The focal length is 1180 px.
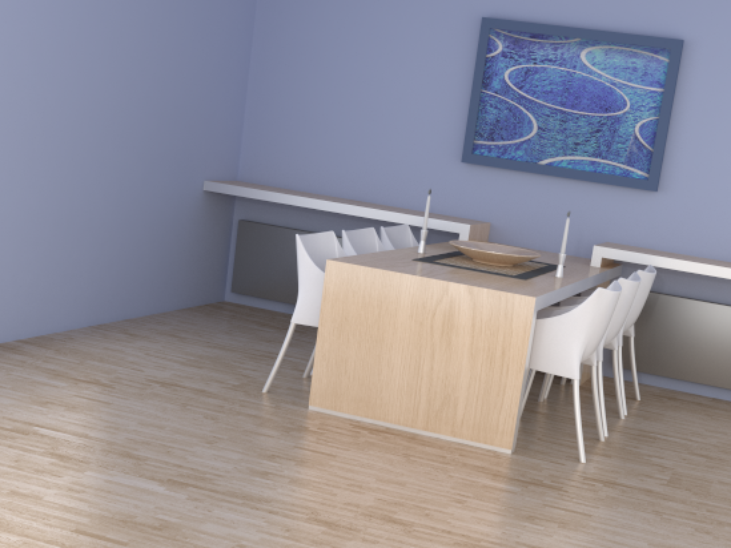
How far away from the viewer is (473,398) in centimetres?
528

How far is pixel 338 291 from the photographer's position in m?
5.48

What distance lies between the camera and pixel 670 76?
23.2ft

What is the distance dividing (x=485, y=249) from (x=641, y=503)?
2.11m

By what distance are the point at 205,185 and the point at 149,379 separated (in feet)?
7.61

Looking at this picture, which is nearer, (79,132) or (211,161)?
(79,132)

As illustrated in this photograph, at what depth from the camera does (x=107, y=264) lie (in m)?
6.92

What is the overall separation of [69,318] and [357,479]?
270 cm

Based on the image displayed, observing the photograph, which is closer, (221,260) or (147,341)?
(147,341)

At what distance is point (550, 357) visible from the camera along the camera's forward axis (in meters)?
5.29

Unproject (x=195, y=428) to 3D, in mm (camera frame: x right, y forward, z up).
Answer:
(-718, 5000, -656)

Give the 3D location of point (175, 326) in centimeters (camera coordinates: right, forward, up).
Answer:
(-114, 718, -32)

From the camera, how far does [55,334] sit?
6.52 metres

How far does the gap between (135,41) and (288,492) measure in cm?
345

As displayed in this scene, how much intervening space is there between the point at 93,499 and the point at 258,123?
4.54m

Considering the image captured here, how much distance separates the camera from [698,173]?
23.3ft

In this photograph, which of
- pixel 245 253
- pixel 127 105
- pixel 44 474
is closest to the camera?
pixel 44 474

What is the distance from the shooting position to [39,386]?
5.38m

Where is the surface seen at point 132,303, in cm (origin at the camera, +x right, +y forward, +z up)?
(-140, 724, -19)

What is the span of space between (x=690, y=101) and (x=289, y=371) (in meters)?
2.93

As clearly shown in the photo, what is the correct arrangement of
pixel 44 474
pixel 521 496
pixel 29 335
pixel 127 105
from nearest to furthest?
pixel 44 474 → pixel 521 496 → pixel 29 335 → pixel 127 105

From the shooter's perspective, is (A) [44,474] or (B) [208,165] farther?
(B) [208,165]

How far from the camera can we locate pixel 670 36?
23.3 ft
